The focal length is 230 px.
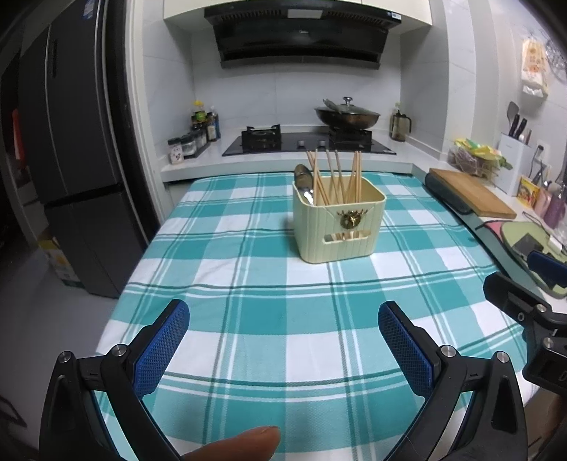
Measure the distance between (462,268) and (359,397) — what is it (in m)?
0.374

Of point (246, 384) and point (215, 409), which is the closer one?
point (215, 409)

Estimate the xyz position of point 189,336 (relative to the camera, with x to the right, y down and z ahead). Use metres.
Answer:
(-0.146, 0.164, 0.302)

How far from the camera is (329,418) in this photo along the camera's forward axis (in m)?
0.200

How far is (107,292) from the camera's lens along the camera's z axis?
1.169m

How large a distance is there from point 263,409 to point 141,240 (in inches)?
38.65

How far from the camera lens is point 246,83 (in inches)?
44.03

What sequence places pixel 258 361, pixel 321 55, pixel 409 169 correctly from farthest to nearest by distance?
pixel 321 55 → pixel 409 169 → pixel 258 361

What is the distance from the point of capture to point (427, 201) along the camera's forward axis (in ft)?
2.113

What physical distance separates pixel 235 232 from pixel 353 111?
783 millimetres

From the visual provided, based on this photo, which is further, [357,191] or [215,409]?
[357,191]

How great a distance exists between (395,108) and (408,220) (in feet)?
3.434

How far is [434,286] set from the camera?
361 millimetres

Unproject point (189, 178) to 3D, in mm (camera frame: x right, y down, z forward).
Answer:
(-374, -210, 829)

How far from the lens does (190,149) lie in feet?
2.948

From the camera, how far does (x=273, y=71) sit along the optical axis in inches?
42.46

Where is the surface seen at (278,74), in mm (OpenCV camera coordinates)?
(-25, -909, 1092)

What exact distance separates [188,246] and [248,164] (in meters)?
0.434

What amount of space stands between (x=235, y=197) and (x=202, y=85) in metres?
0.944

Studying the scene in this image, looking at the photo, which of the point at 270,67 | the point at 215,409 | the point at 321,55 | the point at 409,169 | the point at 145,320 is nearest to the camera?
the point at 215,409

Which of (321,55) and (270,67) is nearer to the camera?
(321,55)

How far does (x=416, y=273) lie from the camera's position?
39.5 cm

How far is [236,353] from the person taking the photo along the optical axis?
0.928ft
